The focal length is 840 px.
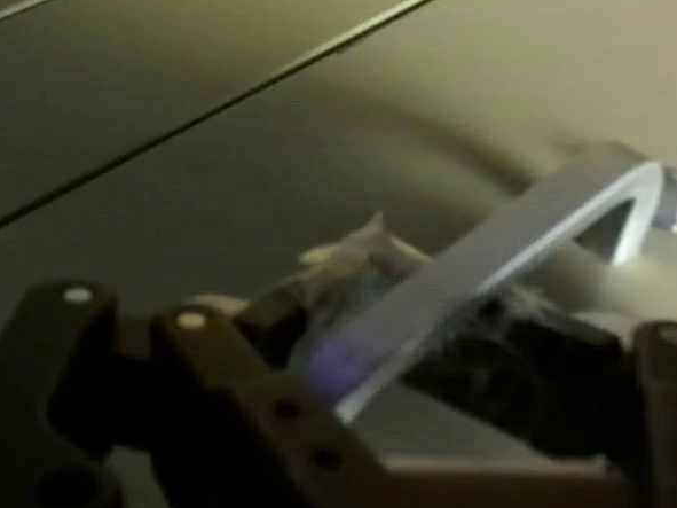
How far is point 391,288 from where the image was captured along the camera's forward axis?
14.2 cm

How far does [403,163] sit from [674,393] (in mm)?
112

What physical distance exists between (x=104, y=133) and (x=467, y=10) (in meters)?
0.117

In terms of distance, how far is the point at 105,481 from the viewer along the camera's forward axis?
0.295 ft

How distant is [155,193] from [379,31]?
0.092m

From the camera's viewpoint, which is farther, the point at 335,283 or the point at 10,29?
the point at 10,29

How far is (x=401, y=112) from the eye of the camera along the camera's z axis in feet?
0.737

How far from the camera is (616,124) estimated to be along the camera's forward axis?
0.728 ft

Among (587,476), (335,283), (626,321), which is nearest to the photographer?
(587,476)

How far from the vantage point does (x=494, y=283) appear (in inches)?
5.70

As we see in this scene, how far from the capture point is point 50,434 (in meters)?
0.093

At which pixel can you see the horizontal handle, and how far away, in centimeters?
[496, 262], 14.9 centimeters

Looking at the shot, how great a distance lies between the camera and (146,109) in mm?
224

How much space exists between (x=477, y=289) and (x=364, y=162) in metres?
0.076

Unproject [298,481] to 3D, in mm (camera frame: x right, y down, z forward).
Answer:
(-4, 23, 88)

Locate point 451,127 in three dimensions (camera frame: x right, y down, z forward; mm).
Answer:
(28, -32, 220)

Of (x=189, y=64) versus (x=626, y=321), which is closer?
(x=626, y=321)

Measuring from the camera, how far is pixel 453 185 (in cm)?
20.6
